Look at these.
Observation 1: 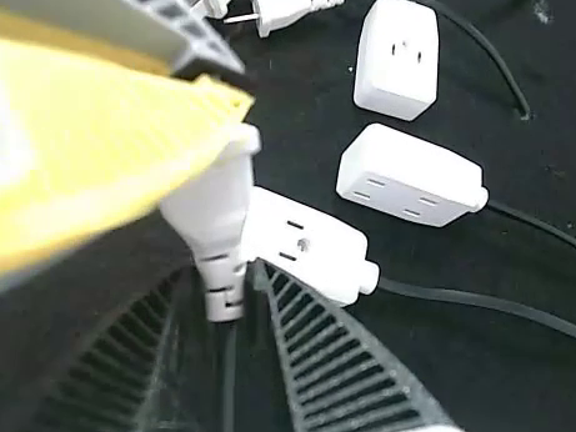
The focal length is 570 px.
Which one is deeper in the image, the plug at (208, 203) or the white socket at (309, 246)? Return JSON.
{"value": "white socket"}
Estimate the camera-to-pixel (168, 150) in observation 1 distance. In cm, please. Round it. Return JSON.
{"value_cm": 7}
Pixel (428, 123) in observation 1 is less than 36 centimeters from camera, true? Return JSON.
{"value": true}
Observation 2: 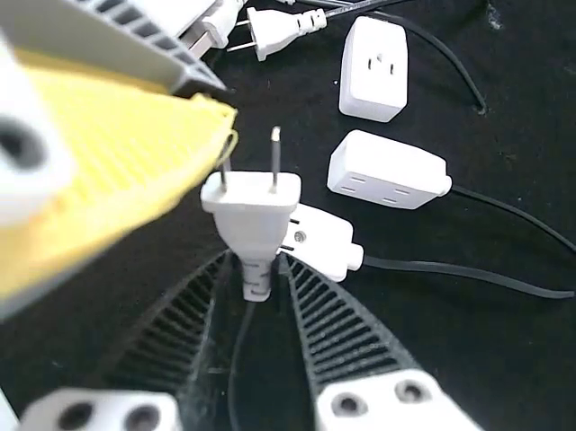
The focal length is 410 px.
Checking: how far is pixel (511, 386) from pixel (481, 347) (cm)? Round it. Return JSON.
{"value_cm": 2}
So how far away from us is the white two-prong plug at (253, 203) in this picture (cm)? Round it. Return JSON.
{"value_cm": 10}
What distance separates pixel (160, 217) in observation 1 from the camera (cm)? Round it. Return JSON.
{"value_cm": 20}
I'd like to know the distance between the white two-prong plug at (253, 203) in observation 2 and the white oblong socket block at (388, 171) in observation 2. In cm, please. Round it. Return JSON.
{"value_cm": 9}
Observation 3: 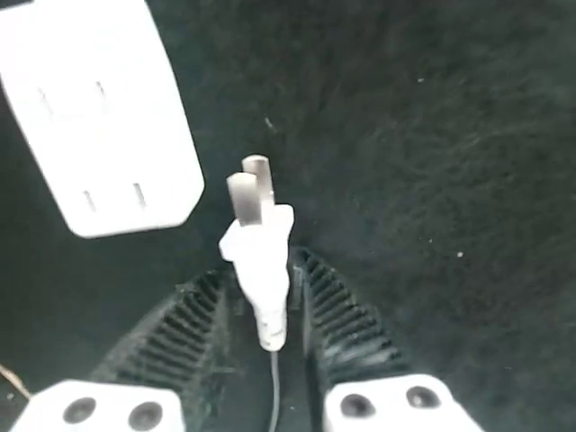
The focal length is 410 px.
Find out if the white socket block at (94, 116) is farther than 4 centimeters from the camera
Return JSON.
{"value": true}
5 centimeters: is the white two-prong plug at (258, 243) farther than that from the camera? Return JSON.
{"value": true}
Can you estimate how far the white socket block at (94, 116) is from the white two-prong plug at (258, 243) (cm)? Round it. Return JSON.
{"value_cm": 5}
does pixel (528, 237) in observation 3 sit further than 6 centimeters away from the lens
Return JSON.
{"value": true}
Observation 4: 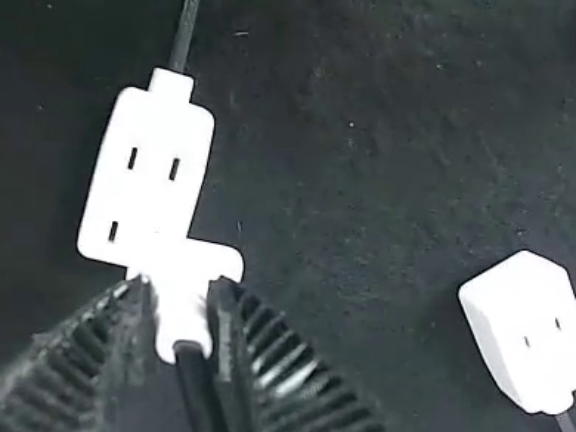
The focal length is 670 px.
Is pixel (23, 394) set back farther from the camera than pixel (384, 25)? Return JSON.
{"value": false}
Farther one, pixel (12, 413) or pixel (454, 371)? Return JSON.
{"value": "pixel (454, 371)"}
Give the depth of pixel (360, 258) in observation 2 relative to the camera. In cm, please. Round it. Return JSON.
{"value_cm": 18}
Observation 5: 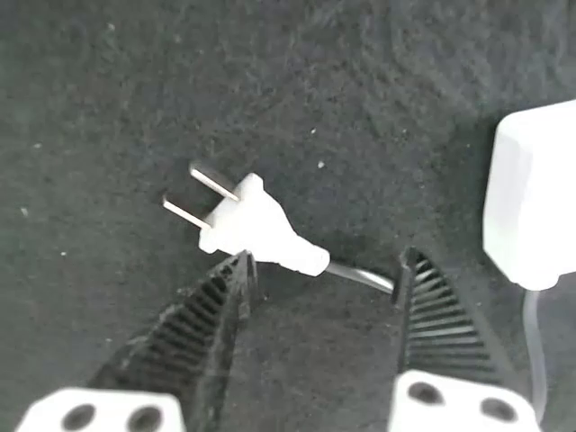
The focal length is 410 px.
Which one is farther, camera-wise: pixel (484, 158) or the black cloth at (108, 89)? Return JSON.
{"value": "pixel (484, 158)"}
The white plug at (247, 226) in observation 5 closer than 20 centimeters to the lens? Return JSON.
{"value": true}
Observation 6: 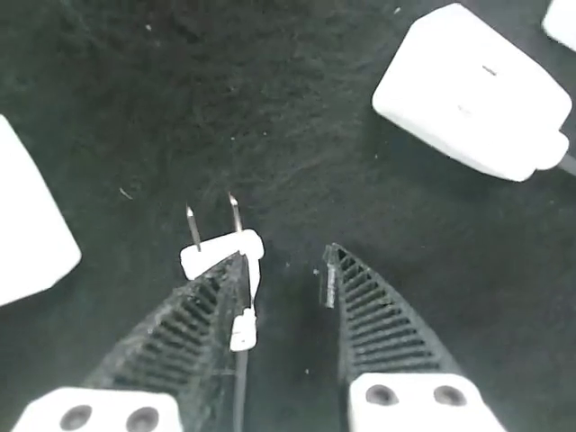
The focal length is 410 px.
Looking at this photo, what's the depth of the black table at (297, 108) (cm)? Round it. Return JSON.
{"value_cm": 12}
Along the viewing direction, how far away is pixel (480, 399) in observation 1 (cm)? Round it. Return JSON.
{"value_cm": 22}
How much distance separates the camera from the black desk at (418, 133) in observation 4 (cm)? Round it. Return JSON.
{"value_cm": 22}
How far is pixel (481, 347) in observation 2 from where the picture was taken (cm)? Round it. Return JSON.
{"value_cm": 20}
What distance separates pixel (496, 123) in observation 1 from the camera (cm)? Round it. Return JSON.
{"value_cm": 27}
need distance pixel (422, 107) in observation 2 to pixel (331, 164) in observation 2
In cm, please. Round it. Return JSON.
{"value_cm": 7}
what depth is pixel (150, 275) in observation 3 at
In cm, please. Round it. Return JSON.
{"value_cm": 12}
